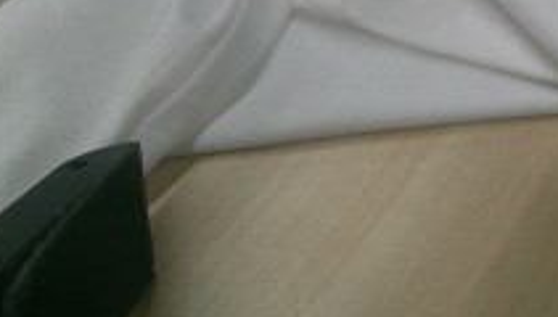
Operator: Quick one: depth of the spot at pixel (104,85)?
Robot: Around 10.3 cm
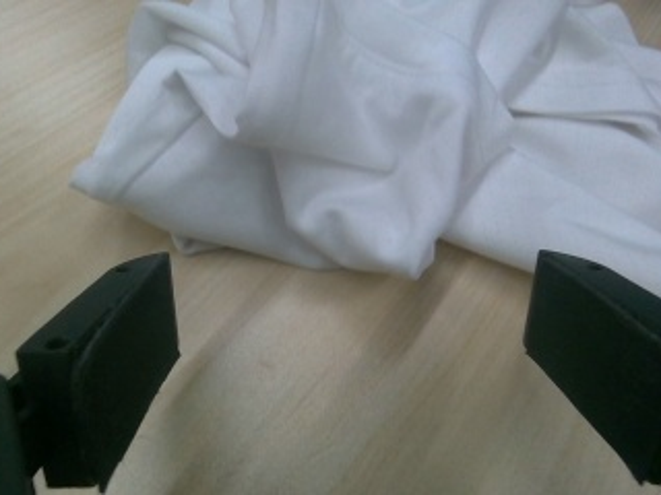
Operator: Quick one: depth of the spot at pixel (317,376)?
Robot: Around 11.5 cm
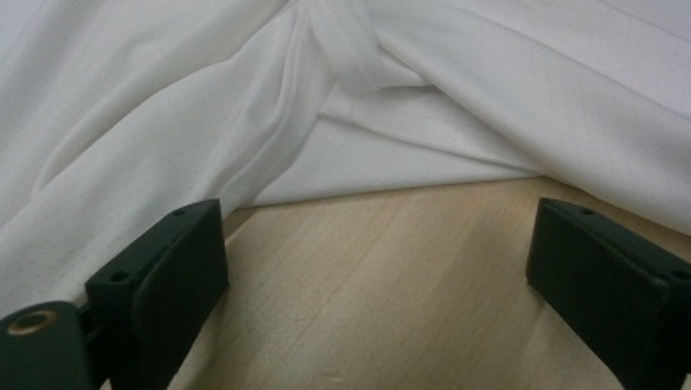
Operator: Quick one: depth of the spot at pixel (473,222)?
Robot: Around 10.9 cm
